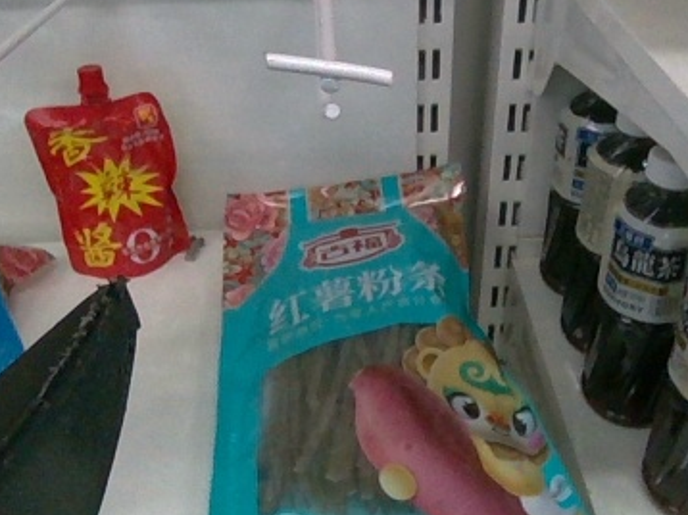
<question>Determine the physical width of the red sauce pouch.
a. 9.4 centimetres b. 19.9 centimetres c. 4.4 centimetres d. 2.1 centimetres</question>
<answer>a</answer>
